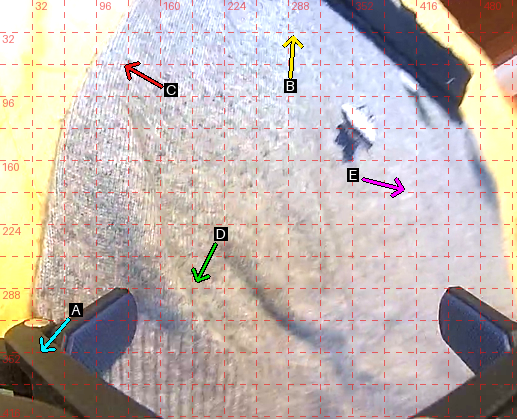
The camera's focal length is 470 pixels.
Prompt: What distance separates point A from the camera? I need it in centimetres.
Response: 8.4 centimeters

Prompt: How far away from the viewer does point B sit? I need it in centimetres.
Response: 29.9 centimeters

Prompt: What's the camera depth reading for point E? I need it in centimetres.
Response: 32.3 centimeters

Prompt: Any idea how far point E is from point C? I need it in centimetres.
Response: 21.4 centimeters

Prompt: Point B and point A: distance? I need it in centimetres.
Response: 26.7 centimeters

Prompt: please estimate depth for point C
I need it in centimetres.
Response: 18.4 centimeters

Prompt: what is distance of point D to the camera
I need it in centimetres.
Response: 17.3 centimeters

